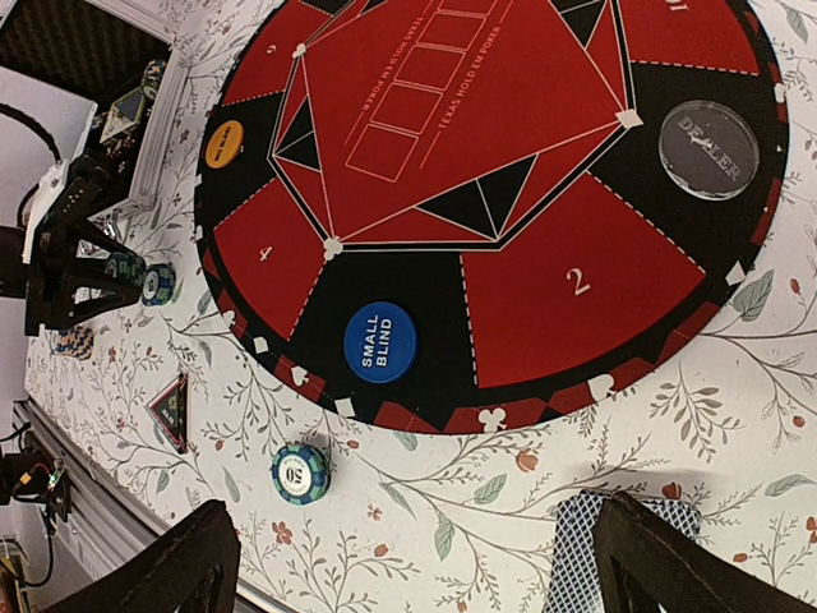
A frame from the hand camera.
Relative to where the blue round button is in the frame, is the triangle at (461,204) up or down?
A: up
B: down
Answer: A
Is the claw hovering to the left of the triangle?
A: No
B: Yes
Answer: B
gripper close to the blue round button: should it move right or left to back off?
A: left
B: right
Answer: B
